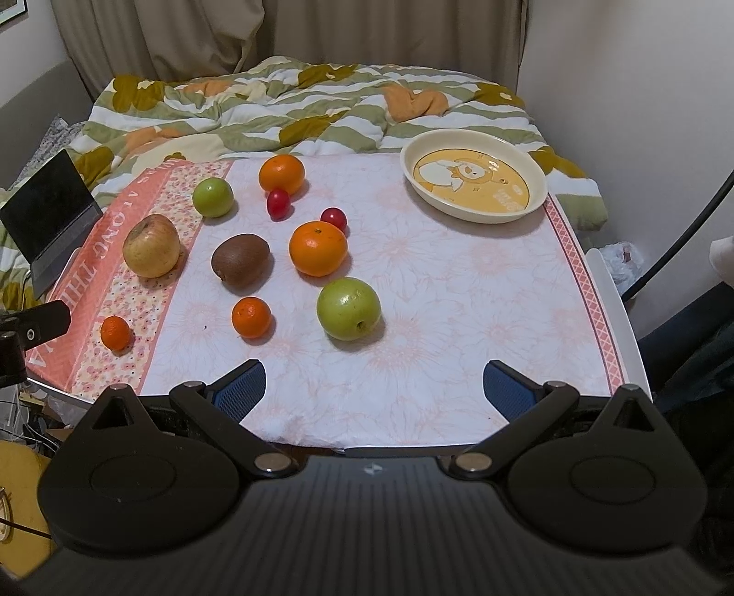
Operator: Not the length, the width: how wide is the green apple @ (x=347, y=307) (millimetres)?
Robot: 53 mm
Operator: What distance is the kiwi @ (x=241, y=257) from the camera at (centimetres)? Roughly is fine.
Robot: 32 cm
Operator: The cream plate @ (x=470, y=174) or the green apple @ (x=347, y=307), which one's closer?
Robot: the green apple
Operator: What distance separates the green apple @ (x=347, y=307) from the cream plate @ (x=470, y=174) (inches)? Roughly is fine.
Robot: 11 in
